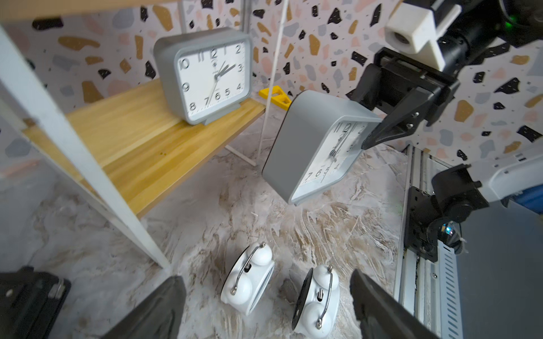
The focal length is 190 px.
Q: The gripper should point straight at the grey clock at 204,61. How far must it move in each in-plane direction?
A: left by 8.5 cm, up by 10.2 cm
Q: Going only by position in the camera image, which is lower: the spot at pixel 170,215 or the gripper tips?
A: the gripper tips
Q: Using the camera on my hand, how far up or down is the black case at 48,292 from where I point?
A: down by 14.6 cm
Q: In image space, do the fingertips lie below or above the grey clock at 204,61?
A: below
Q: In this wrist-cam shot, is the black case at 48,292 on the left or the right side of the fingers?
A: left
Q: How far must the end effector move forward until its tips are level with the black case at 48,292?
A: 9.2 cm
